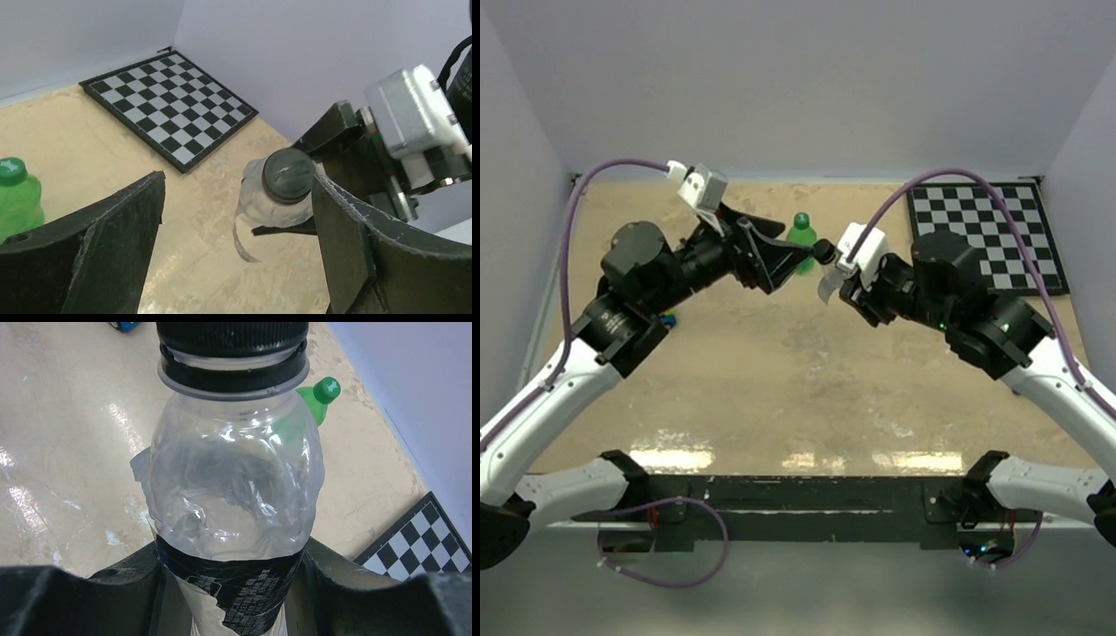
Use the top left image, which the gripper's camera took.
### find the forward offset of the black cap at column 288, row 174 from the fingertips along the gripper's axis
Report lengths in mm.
about 12 millimetres

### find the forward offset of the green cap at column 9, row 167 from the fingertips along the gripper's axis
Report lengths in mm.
about 118 millimetres

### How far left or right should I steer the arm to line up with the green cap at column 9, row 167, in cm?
27 centimetres to the left

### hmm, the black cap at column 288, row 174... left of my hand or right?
right

